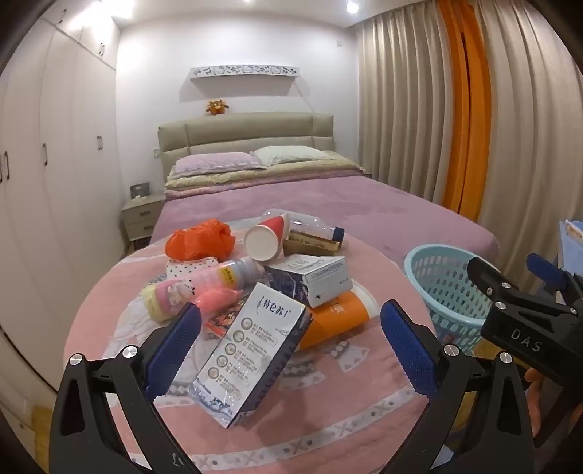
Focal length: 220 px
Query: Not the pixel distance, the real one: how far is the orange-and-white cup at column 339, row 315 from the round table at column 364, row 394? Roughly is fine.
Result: ~0.1 m.
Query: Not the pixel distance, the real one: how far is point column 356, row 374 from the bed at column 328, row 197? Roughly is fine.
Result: ~1.2 m.
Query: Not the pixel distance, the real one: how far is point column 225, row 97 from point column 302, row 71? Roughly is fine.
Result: ~0.9 m.
